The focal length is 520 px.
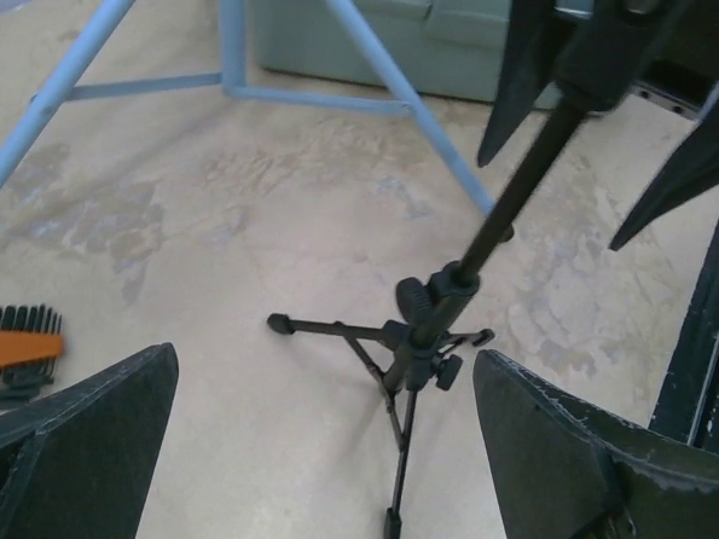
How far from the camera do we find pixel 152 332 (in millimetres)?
365

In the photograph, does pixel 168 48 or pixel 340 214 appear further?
pixel 168 48

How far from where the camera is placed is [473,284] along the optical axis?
9.23 inches

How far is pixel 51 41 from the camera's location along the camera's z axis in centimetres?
50.3

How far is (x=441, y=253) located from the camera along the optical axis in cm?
45.0

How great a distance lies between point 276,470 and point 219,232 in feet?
0.628

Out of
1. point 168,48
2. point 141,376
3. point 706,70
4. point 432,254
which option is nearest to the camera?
point 141,376

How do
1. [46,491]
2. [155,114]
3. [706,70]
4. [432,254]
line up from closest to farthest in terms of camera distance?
1. [46,491]
2. [706,70]
3. [432,254]
4. [155,114]

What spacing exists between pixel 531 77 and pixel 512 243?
0.640ft

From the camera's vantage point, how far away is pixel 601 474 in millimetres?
75

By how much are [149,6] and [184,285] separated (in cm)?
35.5

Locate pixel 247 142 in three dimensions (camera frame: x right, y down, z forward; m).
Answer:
(-0.104, -0.117, 0.478)

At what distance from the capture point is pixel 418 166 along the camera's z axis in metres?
0.501

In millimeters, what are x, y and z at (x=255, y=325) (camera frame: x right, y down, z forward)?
(-77, 41, 383)

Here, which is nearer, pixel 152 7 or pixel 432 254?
pixel 432 254

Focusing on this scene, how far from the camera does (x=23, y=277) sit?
370 millimetres

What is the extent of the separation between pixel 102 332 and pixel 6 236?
113 mm

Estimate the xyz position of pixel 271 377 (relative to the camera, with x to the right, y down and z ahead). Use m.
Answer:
(-0.062, 0.076, 0.365)

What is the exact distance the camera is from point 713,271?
49.9cm

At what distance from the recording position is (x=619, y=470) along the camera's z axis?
71mm

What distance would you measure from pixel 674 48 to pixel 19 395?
0.410 metres

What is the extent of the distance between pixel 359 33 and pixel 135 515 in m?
0.318
